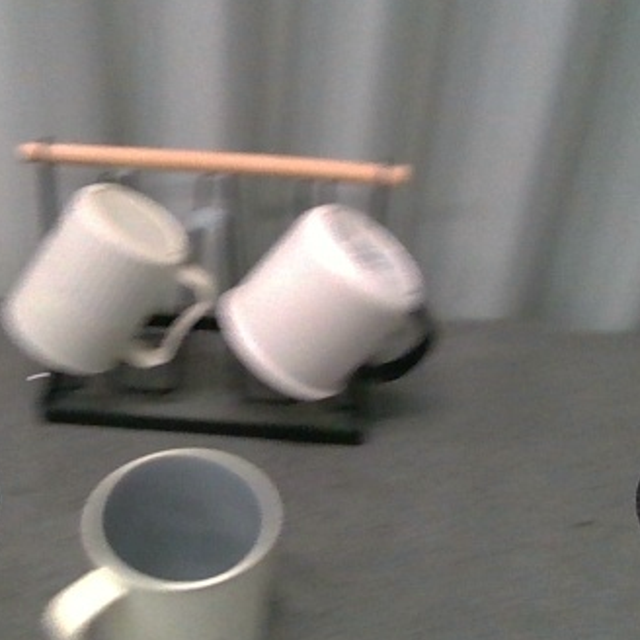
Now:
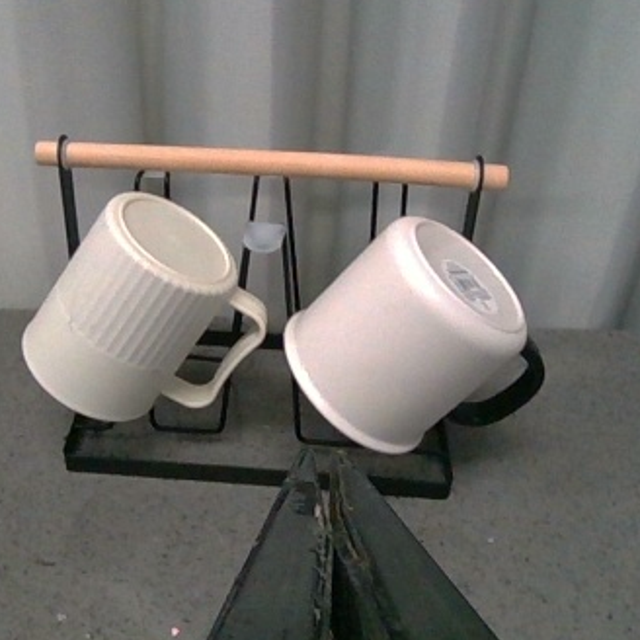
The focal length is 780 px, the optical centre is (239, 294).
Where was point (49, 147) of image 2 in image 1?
[31, 147]
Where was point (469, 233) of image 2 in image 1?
[381, 219]
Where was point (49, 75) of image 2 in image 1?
[33, 90]
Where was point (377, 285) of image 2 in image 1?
[297, 257]
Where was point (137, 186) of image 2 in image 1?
[105, 180]
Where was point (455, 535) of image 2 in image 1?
[362, 474]
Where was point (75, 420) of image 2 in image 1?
[50, 381]
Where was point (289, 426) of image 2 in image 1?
[232, 390]
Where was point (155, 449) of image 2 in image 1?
[118, 406]
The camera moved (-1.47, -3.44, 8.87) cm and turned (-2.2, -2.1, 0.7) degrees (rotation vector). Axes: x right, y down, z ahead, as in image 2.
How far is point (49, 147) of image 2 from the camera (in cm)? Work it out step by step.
Match in image 1: (31, 147)
Lens distortion: small
With the camera's turn undone = (31, 147) rotated by (2.2, 2.1, -0.7) degrees = (58, 120)
Shift in y = 120 - 147 = -27 px
Pixels from centre = 120 - 294 = -174 px
Depth = (focal length × move down - pixels from centre × move ahead) / shift = (780 × (-3.44) - (-174) × 8.87) / (-27) = (-2683.2 - (-1543.38)) / (-27) = -1139.82 / (-27) = 42.2 cm
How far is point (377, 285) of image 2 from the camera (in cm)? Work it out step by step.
Match in image 1: (297, 257)
Lens distortion: small
With the camera's turn undone = (297, 257) rotated by (2.2, 2.1, -0.7) degrees = (325, 226)
Shift in y = 226 - 285 = -59 px
Pixels from centre = 226 - 294 = -68 px
Depth = (focal length × move down - pixels from centre × move ahead) / shift = (780 × (-3.44) - (-68) × 8.87) / (-59) = (-2683.2 - (-603.16)) / (-59) = -2080.04 / (-59) = 35.3 cm
